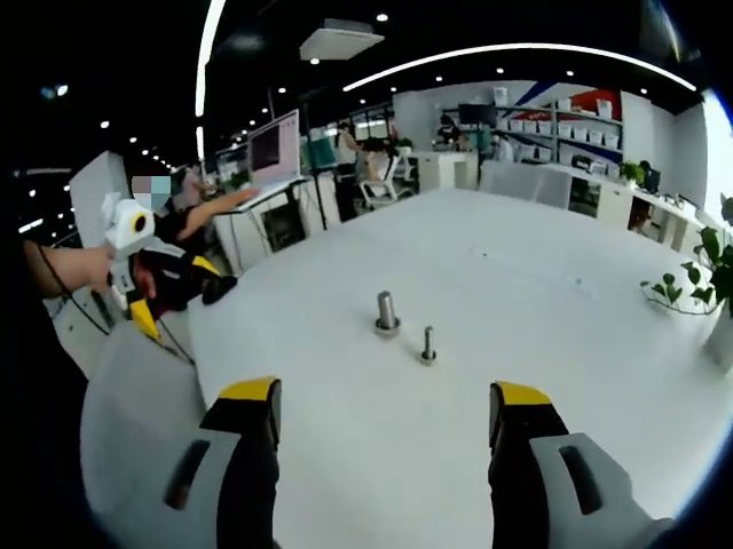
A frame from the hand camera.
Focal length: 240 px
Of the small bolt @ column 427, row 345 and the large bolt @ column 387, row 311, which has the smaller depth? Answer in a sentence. From the camera's viewpoint, the closer of the small bolt @ column 427, row 345 and the large bolt @ column 387, row 311 is the small bolt.
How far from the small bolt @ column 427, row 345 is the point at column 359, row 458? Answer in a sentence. In the real scene, the point at column 359, row 458 and the small bolt @ column 427, row 345 are separated by 15.1 centimeters, point to point.
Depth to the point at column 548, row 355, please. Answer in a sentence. The camera is separated from the point at column 548, row 355 by 24.9 centimeters.
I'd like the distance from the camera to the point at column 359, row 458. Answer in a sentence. The range from the camera to the point at column 359, row 458 is 19.2 centimeters.
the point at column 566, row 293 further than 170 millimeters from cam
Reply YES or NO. YES.
